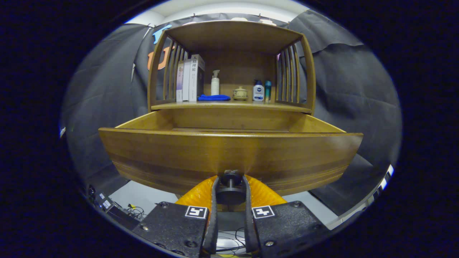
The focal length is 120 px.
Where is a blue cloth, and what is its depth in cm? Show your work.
Position in the image: (216, 98)
Opposite edges: (198, 97), (230, 98)
Apparent size = √((230 - 198)² + (98 - 97)²) = 32 px
True size ≈ 14.4 cm
Distance from the camera = focal length · true size / apparent size = 120 · 14.4 / 32 = 54.0 cm
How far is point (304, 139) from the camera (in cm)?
13.0
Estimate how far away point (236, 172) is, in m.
0.14
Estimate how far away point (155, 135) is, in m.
0.12
